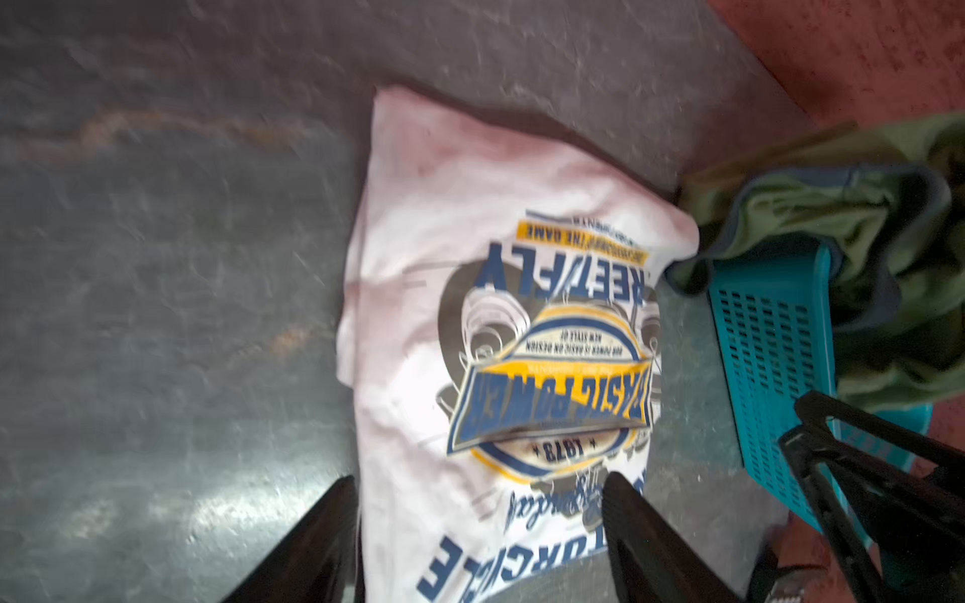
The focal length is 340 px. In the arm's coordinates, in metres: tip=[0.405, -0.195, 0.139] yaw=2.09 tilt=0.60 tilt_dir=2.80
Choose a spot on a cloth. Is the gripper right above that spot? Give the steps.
Cloth: at (510, 247)
Where the gripper would land: (389, 382)
Gap right in the picture ≈ 0.076 m
Gap up in the picture ≈ 0.070 m
Picture right, in the arm's axes = (cos(yaw), sin(yaw)) = (cos(2.09), sin(2.09)) = (-0.496, 0.868)
Picture up, in the arm's axes = (-sin(yaw), cos(yaw)) = (-0.868, -0.496)
Move = gap right · picture right + gap up · picture up = 0.076 · (-0.496, 0.868) + 0.070 · (-0.868, -0.496) = (-0.098, 0.031) m
Target = tip + move = (0.405, -0.195) + (-0.098, 0.031) = (0.307, -0.164) m
Distance to move = √((-0.098)² + 0.031²) = 0.103 m
Lined up (within 0.02 m)? 0.103 ≥ 0.02, so no
